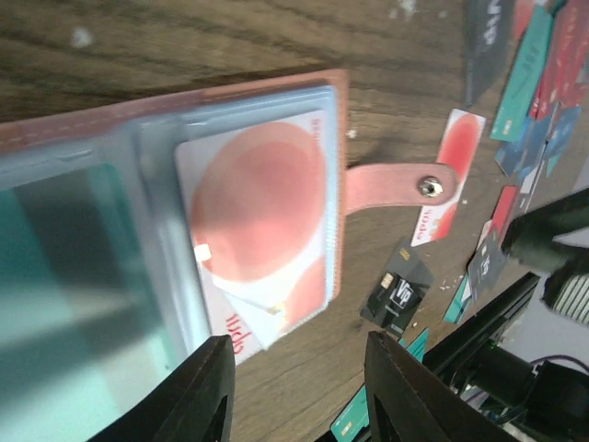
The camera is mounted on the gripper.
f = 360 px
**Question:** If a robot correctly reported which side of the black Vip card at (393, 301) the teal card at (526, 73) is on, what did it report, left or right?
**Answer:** right

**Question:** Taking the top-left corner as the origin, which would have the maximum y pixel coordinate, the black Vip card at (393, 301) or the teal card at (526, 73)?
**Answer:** the black Vip card

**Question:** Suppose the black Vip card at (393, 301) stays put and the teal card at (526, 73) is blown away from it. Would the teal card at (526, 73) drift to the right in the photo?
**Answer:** yes

